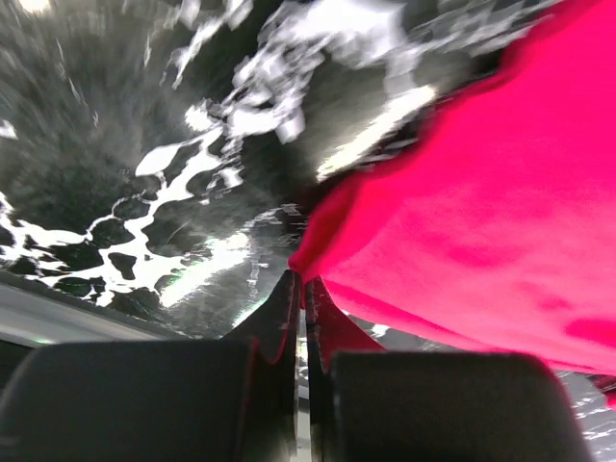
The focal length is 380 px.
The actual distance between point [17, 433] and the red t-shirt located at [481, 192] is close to 14.1 cm.
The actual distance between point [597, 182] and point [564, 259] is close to 4.7 cm.
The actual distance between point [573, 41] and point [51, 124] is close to 14.4 cm.
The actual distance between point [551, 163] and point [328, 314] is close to 9.5 cm.
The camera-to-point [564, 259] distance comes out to 16.9 cm.
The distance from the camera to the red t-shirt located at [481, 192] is 13.6 cm.
